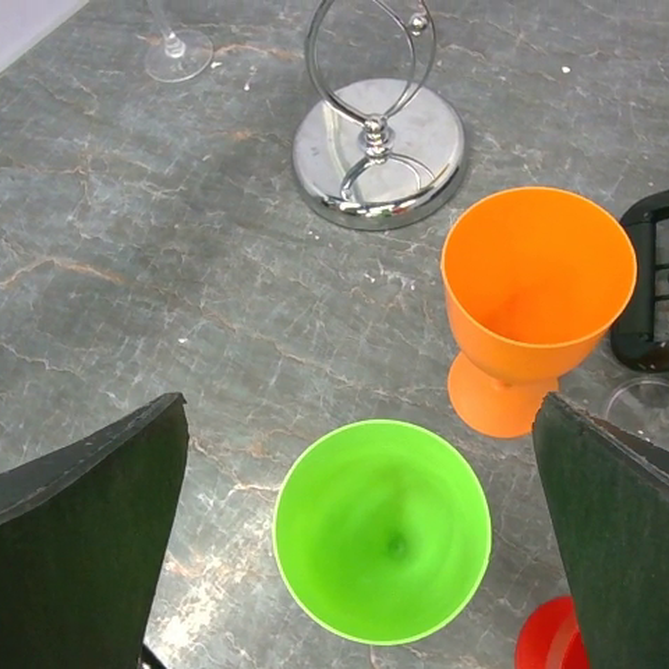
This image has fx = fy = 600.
### If an outpainting tool extended the scene outward past the green cup at [383, 526], away from the orange cup at [540, 258], which border would grow, right or left?
1) right 2) left
2

### To set a cup at the far right of the pair in the image, next to which object should it go, the green cup at [383, 526] or the orange cup at [540, 258]?
1) the green cup 2) the orange cup
2

### If rows were numbered upward starting from the bottom edge, which of the orange cup at [540, 258] or the green cup at [383, 526] would be in a lower-numbered row?
1) the orange cup 2) the green cup
2

### If the photo is trimmed a little at a time from the top, which of the orange cup at [540, 258] or the green cup at [383, 526] gets cut off first?
1) the orange cup 2) the green cup
1

